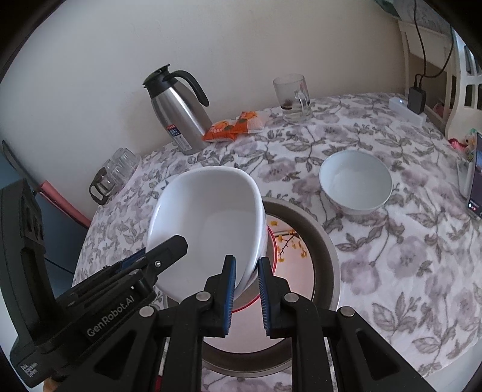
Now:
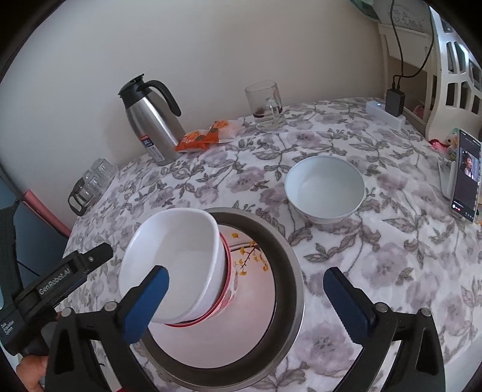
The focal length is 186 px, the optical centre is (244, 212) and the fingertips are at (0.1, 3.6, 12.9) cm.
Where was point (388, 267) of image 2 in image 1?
[410, 258]
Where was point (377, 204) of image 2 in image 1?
[401, 199]
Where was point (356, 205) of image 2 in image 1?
[385, 199]
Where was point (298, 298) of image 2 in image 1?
[335, 282]
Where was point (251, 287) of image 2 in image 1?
[290, 273]
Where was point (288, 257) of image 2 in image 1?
[325, 243]
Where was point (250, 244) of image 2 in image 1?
[289, 232]
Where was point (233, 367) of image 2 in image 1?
[272, 351]
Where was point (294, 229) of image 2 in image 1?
[326, 219]
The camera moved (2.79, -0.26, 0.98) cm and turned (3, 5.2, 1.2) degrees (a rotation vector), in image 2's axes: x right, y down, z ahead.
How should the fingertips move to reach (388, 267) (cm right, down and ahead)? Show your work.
Same point in image 1: (410, 258)
Lens distortion: too large to triangulate
Depth ≈ 18.4 cm
Right of the camera ≈ 19.3 cm
Down from the camera ≈ 7.3 cm
Offset = (right, down, depth) - fingertips = (19.3, 7.3, 18.4) - (0.1, 3.6, 12.9) = (19.2, 3.7, 5.5) cm
Between the fingers? no
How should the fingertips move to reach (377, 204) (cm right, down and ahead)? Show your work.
Same point in image 1: (401, 199)
Lens distortion: too large to triangulate
Depth ≈ 23.7 cm
Right of the camera ≈ 20.8 cm
Down from the camera ≈ -1.2 cm
Offset = (right, down, depth) - fingertips = (20.8, -1.2, 23.7) - (0.1, 3.6, 12.9) = (20.7, -4.8, 10.8) cm
Between the fingers? no
